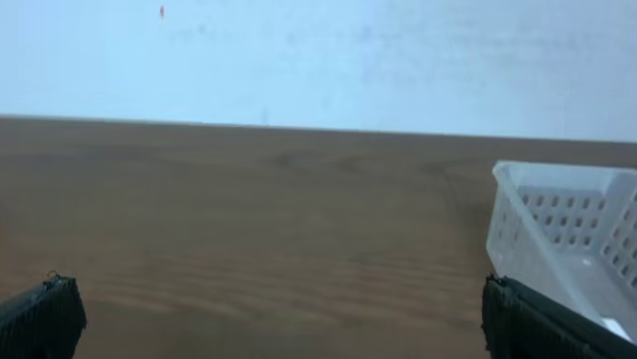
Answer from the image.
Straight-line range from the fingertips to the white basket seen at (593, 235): 42.3 cm.
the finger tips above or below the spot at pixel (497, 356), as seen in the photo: Above.
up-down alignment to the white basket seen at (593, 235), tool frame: Down by 17.4 cm.
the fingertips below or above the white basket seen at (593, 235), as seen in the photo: Below.
